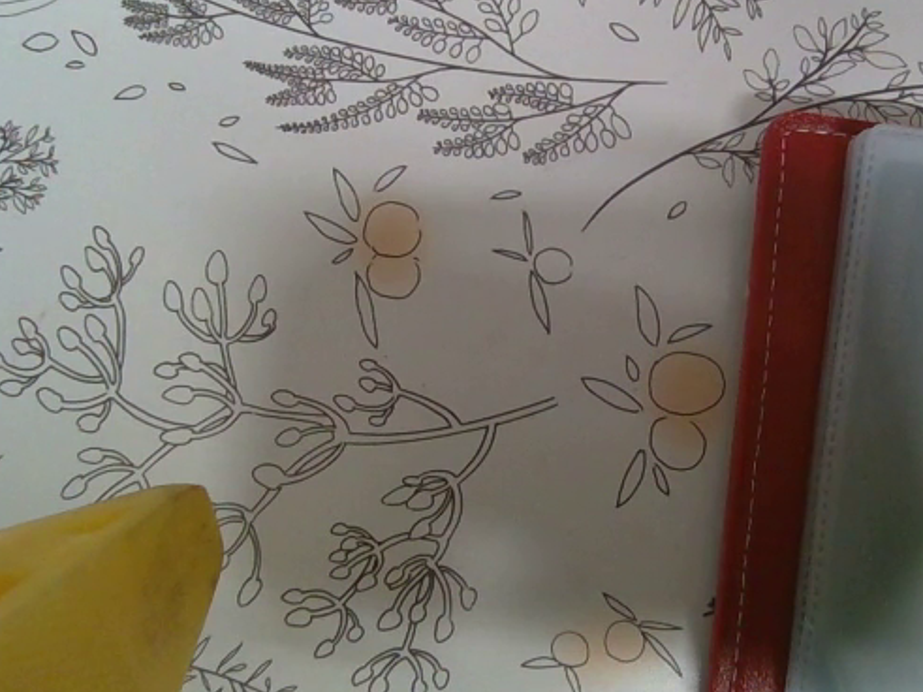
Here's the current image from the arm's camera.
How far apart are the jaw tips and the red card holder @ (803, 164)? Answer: 6.7 cm
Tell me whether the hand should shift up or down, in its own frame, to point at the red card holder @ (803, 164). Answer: up
